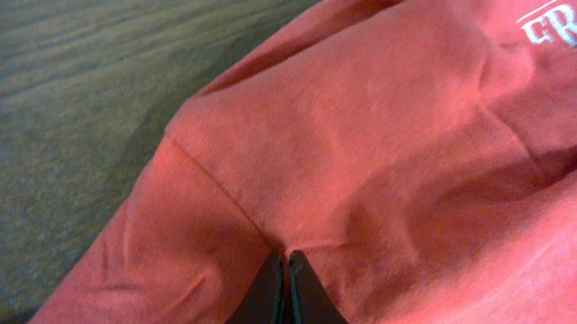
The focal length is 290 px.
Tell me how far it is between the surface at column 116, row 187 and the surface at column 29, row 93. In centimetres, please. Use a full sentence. The straight-line distance between the surface at column 116, row 187 and the surface at column 29, row 93 is 5.0 cm.
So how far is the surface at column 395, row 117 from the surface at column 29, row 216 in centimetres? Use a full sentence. The Euclidean distance from the surface at column 395, row 117 to the surface at column 29, row 216 measures 14.1 cm.
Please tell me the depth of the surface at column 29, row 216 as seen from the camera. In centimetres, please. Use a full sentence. The picture puts the surface at column 29, row 216 at a depth of 10.5 cm.
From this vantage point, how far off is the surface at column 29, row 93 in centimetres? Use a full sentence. The range from the camera to the surface at column 29, row 93 is 11.1 cm.
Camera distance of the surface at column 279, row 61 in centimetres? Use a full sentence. In this image, the depth of the surface at column 279, row 61 is roughly 11.4 cm.
